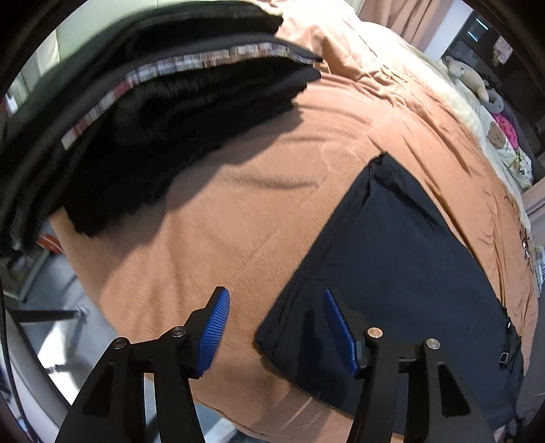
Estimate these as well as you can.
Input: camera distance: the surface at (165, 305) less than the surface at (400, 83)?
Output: yes
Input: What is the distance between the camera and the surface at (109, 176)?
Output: 0.086 meters
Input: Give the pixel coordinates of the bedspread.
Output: (238, 211)
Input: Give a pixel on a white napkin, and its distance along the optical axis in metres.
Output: This image doesn't seem to have a white napkin in it.
